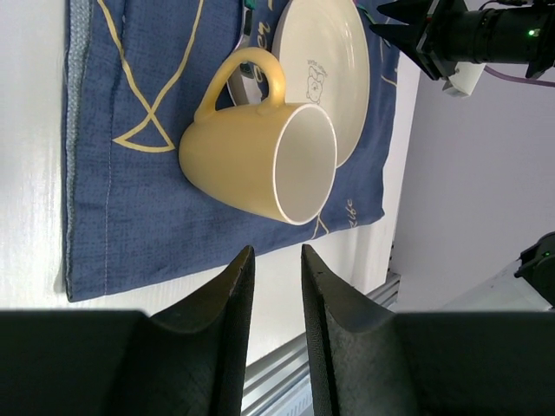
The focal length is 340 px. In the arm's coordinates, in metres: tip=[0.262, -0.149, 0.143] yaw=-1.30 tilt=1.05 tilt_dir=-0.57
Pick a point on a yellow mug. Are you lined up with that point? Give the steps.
Yellow mug: at (263, 158)
Where the gripper would land if it went straight down: (122, 206)
Offset right in the picture ≈ 0.045 m
Offset up in the picture ≈ 0.034 m
Picture right, in the arm's axes = (cos(yaw), sin(yaw)) = (cos(-1.30), sin(-1.30)) = (0.267, -0.964)
Picture up, in the arm's axes = (-sin(yaw), cos(yaw)) = (0.964, 0.267)
Move = offset right · picture right + offset up · picture up = 0.045 · (0.267, -0.964) + 0.034 · (0.964, 0.267) = (0.045, -0.034) m
Target = tip + move = (0.262, -0.149) + (0.045, -0.034) = (0.307, -0.183) m
Length of the move = √(0.045² + (-0.034)²) = 0.056 m
Lined up (within 0.02 m)? 0.056 ≥ 0.02, so no
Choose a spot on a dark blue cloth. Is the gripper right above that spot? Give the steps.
Dark blue cloth: at (145, 229)
Where the gripper would land if it went straight down: (122, 206)
Offset right in the picture ≈ 0.013 m
Offset up in the picture ≈ -0.019 m
Picture right, in the arm's axes = (cos(yaw), sin(yaw)) = (cos(-1.30), sin(-1.30)) = (0.267, -0.964)
Picture up, in the arm's axes = (-sin(yaw), cos(yaw)) = (0.964, 0.267)
Move = offset right · picture right + offset up · picture up = 0.013 · (0.267, -0.964) + (-0.019) · (0.964, 0.267) = (-0.015, -0.018) m
Target = tip + move = (0.262, -0.149) + (-0.015, -0.018) = (0.247, -0.167) m
Length of the move = √((-0.015)² + (-0.018)²) = 0.023 m
Lined up (within 0.02 m)? 0.023 ≥ 0.02, so no
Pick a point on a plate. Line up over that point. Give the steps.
Plate: at (321, 48)
Where the gripper would land if it went straight down: (122, 206)
Offset right in the picture ≈ 0.251 m
Offset up in the picture ≈ 0.135 m
Picture right, in the arm's axes = (cos(yaw), sin(yaw)) = (cos(-1.30), sin(-1.30)) = (0.267, -0.964)
Picture up, in the arm's axes = (-sin(yaw), cos(yaw)) = (0.964, 0.267)
Move = offset right · picture right + offset up · picture up = 0.251 · (0.267, -0.964) + 0.135 · (0.964, 0.267) = (0.197, -0.206) m
Target = tip + move = (0.262, -0.149) + (0.197, -0.206) = (0.459, -0.355) m
Length of the move = √(0.197² + (-0.206)²) = 0.285 m
Lined up to begin with (within 0.02 m)? 0.285 ≥ 0.02, so no
